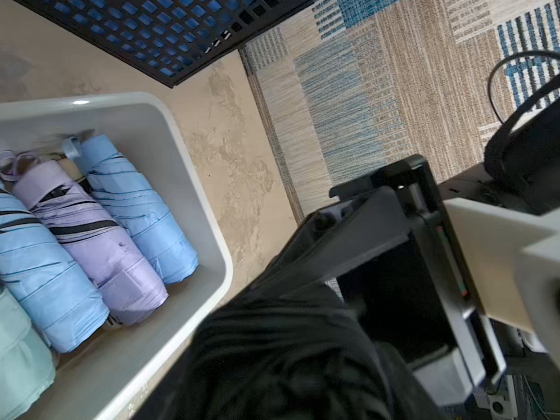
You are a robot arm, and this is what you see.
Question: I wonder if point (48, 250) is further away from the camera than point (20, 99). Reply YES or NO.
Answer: NO

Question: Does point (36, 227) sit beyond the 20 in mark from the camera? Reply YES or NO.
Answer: NO

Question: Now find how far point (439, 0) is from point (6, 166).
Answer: 26.9 in

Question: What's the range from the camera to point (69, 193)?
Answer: 11.1 in

